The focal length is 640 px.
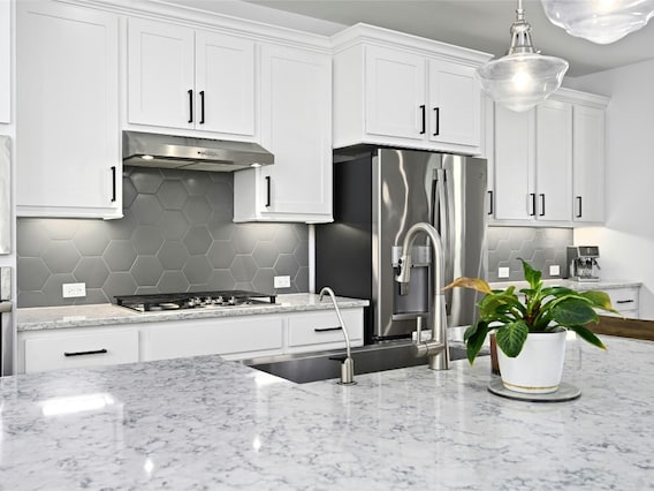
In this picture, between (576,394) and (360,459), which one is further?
(576,394)

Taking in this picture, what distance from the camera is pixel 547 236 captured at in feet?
18.8

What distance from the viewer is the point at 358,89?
386 cm

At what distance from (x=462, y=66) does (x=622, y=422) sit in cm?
340

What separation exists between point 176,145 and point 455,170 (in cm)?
179

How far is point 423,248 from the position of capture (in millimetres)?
3920

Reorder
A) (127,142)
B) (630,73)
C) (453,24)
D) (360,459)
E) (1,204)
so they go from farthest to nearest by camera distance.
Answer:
(630,73) → (453,24) → (127,142) → (1,204) → (360,459)

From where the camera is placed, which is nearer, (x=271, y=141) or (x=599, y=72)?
(x=271, y=141)

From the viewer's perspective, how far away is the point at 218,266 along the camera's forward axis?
396 centimetres

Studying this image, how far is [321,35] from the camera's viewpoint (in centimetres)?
430

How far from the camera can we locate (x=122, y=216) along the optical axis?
336cm

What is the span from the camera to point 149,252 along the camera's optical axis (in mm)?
3701

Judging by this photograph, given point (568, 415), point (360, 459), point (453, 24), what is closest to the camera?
point (360, 459)

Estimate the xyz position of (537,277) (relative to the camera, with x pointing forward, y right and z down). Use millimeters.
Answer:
(1497, 489, 74)

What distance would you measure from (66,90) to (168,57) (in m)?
0.57

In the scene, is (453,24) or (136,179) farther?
(453,24)

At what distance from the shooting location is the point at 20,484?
0.92 metres

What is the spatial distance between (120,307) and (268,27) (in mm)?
1787

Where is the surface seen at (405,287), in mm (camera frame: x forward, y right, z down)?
(1758, 216, 115)

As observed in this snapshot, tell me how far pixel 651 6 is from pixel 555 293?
859mm

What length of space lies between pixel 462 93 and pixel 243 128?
5.11ft

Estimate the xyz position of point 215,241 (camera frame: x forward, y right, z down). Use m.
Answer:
(3.96, -0.68, -0.02)

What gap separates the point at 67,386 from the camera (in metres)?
1.53
